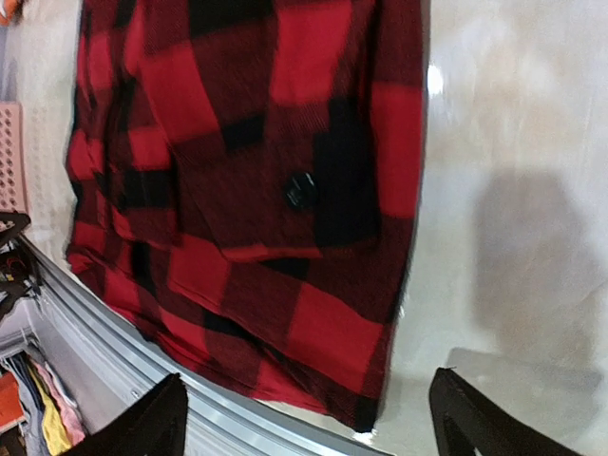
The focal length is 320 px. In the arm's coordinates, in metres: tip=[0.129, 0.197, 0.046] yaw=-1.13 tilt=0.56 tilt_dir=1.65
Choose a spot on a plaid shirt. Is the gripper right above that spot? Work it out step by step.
Plaid shirt: pixel (245, 152)
Going straight down, the gripper lands at: (349, 344)
Error right in the picture ≈ -0.039 m
Error up in the picture ≈ 0.072 m
Picture right, in the arm's axes = (cos(yaw), sin(yaw)) = (cos(-1.13), sin(-1.13)) = (0.427, -0.904)
Picture up, in the arm's axes = (-sin(yaw), cos(yaw)) = (0.904, 0.427)
Move = error right × picture right + error up × picture up = -0.039 × (0.427, -0.904) + 0.072 × (0.904, 0.427) = (0.048, 0.066) m
New position = tip + move = (0.129, 0.197) + (0.048, 0.066) = (0.177, 0.263) m
Length of the move = √(0.048² + 0.066²) = 0.082 m
Lined up (within 0.02 m)? 0.082 ≥ 0.02, so no
